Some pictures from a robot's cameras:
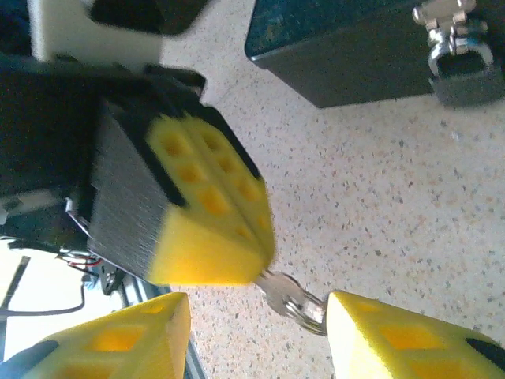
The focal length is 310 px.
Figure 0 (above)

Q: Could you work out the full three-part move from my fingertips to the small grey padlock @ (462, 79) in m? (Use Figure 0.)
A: Travel 0.105 metres to the right, 0.055 metres up and 0.099 metres forward.
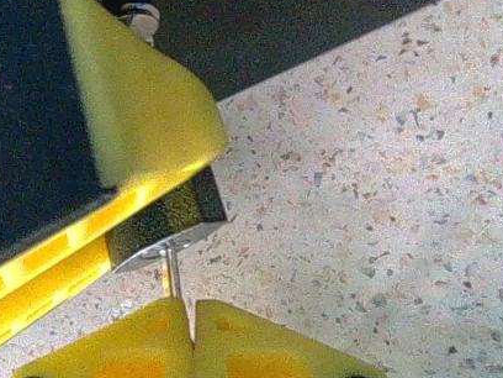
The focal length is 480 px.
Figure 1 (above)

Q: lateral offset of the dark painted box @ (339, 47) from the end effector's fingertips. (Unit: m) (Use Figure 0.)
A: Maybe 0.047 metres to the right.
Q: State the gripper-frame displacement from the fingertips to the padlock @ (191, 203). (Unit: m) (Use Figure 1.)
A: 0.000 metres to the left, 0.023 metres up and 0.008 metres forward.
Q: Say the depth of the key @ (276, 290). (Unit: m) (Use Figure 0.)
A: Maybe 0.114 metres.
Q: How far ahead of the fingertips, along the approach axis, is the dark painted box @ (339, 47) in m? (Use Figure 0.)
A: 0.124 metres more.
